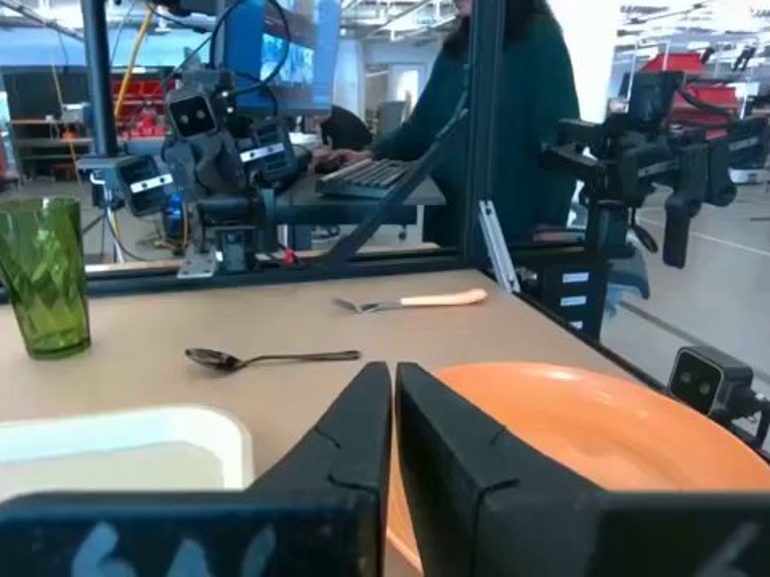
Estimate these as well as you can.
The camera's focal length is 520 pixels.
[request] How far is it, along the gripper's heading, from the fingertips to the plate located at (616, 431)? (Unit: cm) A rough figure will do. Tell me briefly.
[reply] It's 24cm.
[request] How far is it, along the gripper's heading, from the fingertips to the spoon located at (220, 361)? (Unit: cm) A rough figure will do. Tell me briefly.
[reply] It's 35cm.
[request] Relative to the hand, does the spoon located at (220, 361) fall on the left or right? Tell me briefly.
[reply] Confirmed: left.
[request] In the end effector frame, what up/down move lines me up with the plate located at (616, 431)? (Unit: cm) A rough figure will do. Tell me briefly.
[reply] It's 18cm down.
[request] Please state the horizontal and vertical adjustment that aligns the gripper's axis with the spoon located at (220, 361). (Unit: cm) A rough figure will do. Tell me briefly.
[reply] Shift 13cm left and 18cm down.
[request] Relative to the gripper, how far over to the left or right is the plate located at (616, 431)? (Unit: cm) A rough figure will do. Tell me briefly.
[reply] 20cm right, more or less.
